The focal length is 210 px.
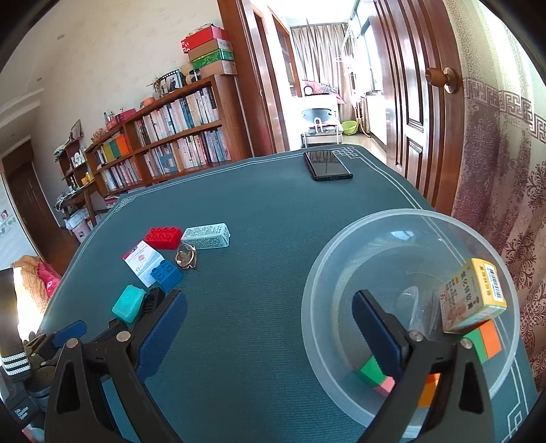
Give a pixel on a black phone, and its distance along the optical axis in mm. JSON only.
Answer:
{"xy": [328, 165], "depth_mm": 407}

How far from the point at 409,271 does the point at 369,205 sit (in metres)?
0.136

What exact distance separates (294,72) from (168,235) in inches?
173.28

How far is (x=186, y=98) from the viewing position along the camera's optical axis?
0.969m

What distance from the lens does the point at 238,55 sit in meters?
0.865

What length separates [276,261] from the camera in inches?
9.52

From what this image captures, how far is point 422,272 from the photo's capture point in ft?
0.577

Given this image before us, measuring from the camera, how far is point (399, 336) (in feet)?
0.211

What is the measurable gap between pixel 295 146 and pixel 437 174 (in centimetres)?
222.3

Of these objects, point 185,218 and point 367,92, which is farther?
point 367,92

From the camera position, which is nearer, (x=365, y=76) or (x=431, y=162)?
(x=431, y=162)

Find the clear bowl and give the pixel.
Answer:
(341, 266)

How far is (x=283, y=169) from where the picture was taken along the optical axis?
449 millimetres

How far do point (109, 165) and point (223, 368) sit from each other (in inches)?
77.87

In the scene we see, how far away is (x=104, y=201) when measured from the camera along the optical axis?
1.659m

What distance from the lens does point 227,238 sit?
0.928 ft

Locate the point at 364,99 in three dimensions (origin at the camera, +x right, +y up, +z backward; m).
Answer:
(1.903, 2.675, -3.250)

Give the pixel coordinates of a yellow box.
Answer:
(474, 293)

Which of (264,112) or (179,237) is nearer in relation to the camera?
(179,237)

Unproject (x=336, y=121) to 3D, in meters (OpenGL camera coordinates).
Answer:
(1.008, 1.674, -2.712)
